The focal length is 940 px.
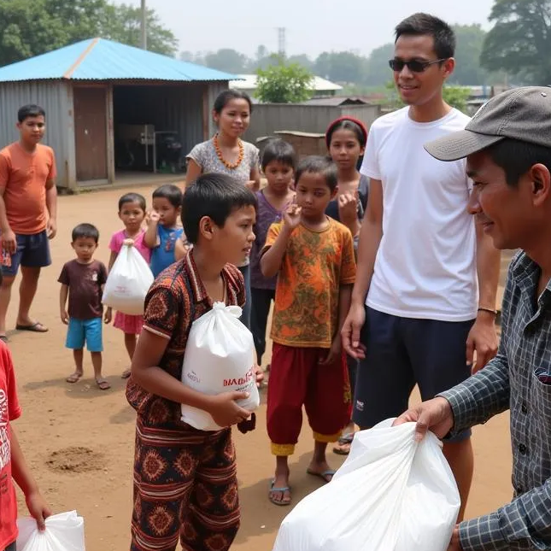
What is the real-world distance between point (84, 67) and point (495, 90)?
2478 centimetres

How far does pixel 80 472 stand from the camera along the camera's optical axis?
4960 mm

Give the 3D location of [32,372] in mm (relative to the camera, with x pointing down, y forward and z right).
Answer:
(708, 6840, -1783)

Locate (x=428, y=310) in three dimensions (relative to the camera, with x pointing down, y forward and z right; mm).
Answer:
(135, 3589, 587)

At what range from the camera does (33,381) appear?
662cm

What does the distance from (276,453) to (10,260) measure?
3.71m

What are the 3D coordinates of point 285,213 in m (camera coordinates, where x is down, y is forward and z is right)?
(-0.29, 4.43, 0.05)

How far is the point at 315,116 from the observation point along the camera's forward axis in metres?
25.5

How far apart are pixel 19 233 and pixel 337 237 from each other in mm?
3897

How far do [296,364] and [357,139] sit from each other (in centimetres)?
153

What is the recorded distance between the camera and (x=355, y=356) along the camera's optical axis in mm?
3823

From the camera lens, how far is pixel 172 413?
10.2ft

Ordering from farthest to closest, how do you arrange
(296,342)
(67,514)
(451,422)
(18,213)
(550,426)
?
(18,213) → (296,342) → (67,514) → (451,422) → (550,426)

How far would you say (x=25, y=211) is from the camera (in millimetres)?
7742

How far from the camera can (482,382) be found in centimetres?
231

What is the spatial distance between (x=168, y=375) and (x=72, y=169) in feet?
56.7

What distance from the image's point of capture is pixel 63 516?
109 inches

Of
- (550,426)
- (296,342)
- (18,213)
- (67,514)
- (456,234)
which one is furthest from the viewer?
(18,213)

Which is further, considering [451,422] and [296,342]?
[296,342]

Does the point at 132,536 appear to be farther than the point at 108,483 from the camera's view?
No

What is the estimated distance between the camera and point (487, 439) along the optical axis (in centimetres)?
553

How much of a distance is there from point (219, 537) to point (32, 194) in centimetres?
505

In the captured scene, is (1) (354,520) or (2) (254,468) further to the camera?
(2) (254,468)
